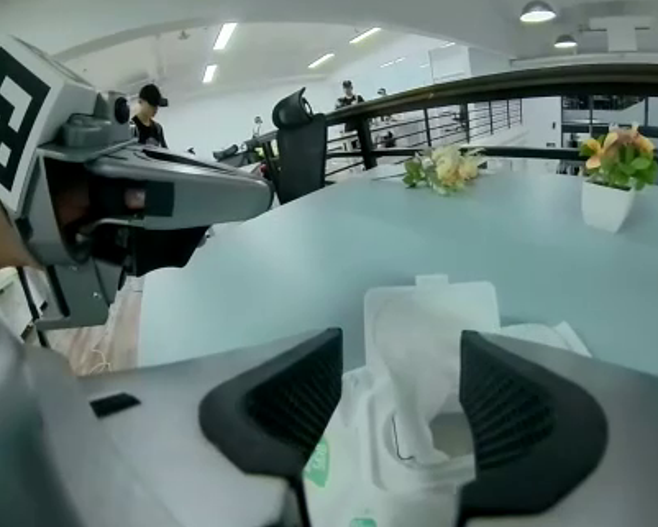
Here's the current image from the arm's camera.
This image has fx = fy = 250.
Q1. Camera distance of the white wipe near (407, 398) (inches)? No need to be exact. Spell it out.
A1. Five inches.

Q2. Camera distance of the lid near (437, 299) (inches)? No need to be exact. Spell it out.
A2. Six inches.

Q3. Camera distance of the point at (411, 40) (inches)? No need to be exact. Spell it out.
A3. One hundred thirty-six inches.

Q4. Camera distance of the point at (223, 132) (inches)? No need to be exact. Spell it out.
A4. Two hundred inches.

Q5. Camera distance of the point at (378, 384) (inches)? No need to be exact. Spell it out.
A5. Five inches.

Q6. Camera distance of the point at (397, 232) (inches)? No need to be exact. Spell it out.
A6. Fifteen inches.

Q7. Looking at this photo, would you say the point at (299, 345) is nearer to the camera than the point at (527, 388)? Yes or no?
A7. No.

